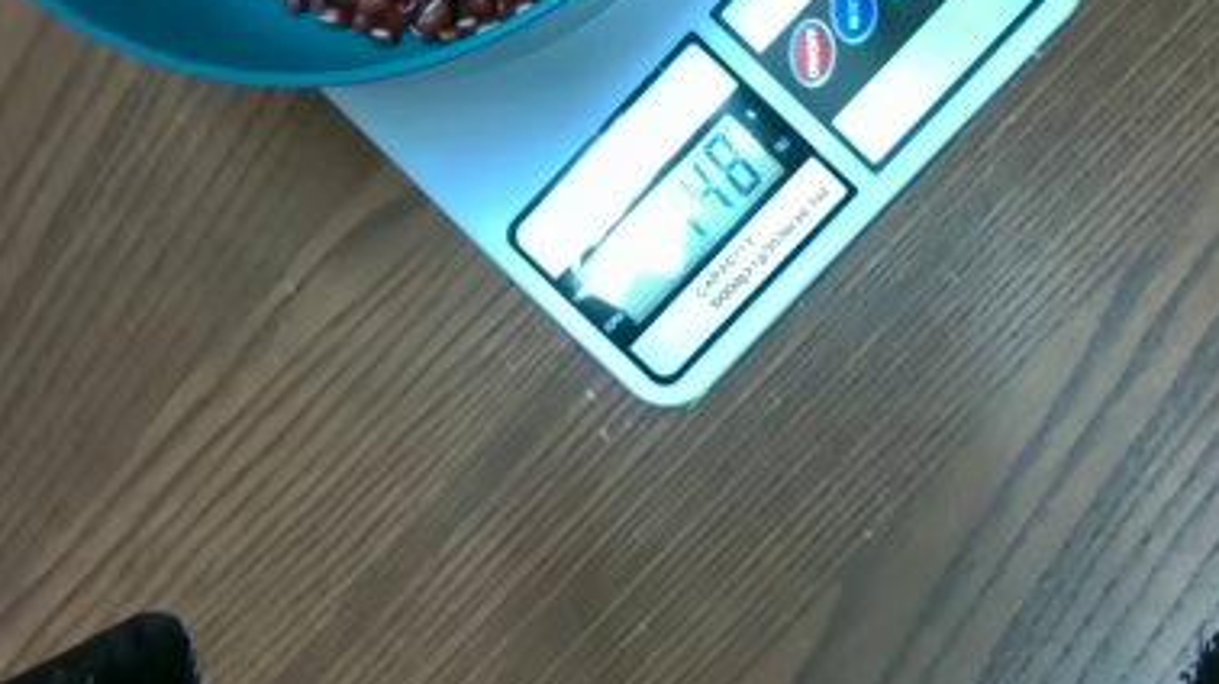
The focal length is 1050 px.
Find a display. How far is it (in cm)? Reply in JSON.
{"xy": [723, 175], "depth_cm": 25.4}
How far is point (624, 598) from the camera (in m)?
0.272
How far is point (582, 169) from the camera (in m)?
0.256
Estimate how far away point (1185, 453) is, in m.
0.259
